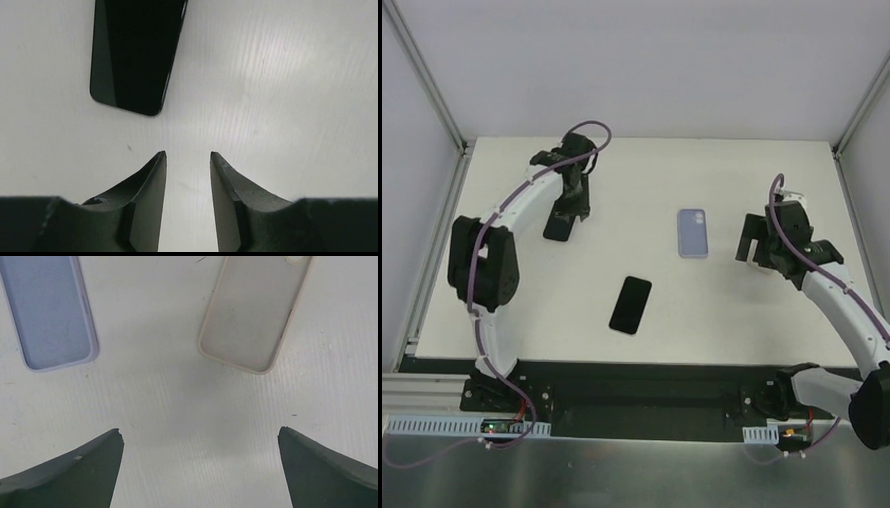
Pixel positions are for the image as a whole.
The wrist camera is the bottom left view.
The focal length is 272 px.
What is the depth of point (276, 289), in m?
0.248
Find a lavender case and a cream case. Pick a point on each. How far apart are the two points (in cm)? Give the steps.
Lavender case: at (46, 300), depth ≈ 26.3 cm
Cream case: at (257, 300), depth ≈ 25.0 cm
Difference across the image ≈ 20.4 cm
Depth difference = 26.3 - 25.0 = 1.3 cm
Total distance = √(difference across the image² + depth difference²) = √(20.4² + 1.3²) = 20.4 cm
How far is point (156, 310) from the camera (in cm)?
25.8
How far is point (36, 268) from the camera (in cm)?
25.9
